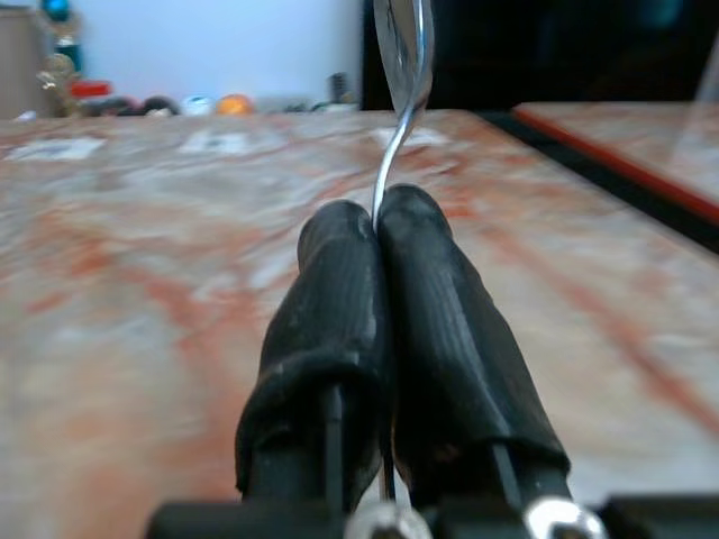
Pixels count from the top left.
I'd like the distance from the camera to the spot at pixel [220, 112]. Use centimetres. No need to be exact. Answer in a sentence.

The spot at pixel [220, 112] sits 120 centimetres from the camera.

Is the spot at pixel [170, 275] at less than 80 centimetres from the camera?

Yes

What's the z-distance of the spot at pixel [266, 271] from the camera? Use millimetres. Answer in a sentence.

The distance from the camera to the spot at pixel [266, 271] is 321 millimetres.

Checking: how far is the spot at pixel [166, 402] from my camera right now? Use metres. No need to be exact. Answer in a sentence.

Seen from the camera, the spot at pixel [166, 402] lies at a depth of 0.21 metres.

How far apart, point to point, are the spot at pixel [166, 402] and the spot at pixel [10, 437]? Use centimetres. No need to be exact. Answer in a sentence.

The spot at pixel [10, 437] lies at a distance from the spot at pixel [166, 402] of about 6 centimetres.

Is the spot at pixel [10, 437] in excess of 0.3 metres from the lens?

No

